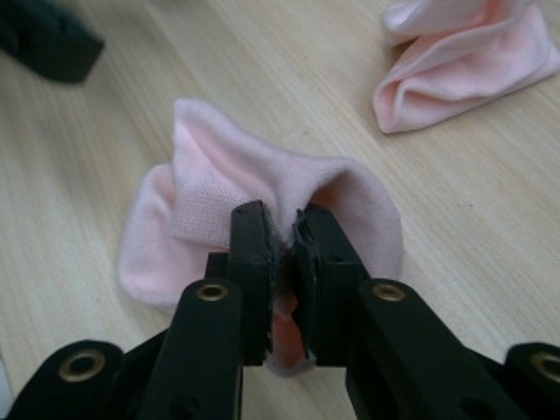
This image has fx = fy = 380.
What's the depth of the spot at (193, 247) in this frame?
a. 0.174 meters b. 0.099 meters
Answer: b.
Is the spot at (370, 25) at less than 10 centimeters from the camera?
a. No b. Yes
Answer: a.
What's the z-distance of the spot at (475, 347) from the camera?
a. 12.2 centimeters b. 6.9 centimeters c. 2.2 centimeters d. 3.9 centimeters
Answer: a.
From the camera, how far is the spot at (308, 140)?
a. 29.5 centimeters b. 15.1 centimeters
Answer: b.
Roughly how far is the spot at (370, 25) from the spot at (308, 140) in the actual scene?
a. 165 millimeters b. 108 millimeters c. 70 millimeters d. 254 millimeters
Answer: c.
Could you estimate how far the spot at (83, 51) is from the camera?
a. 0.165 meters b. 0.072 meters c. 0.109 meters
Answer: c.
